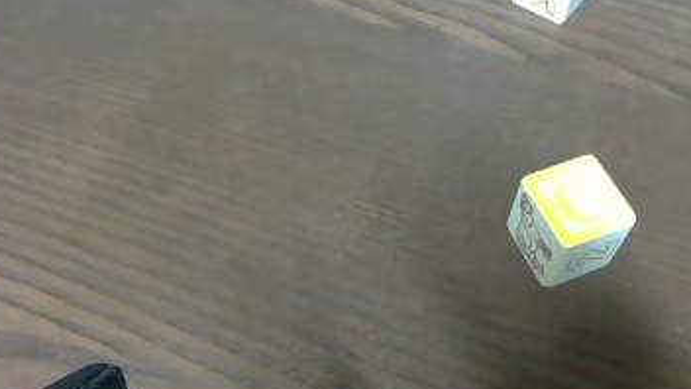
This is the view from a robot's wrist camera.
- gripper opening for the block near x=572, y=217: 4.0cm
